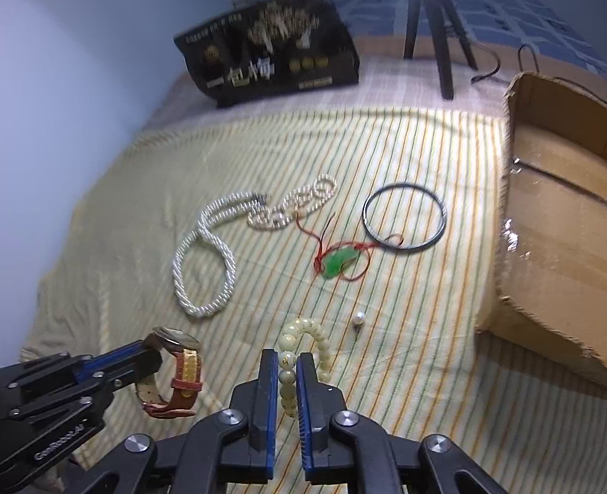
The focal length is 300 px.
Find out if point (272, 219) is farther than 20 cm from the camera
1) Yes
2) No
1
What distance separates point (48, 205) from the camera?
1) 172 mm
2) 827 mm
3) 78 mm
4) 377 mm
4
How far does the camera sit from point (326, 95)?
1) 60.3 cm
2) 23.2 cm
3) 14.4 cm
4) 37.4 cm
4
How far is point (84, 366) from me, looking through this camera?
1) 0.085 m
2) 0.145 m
2
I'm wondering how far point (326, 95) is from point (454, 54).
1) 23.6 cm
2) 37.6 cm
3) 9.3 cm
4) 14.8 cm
1
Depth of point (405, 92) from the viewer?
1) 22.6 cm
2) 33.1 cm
2
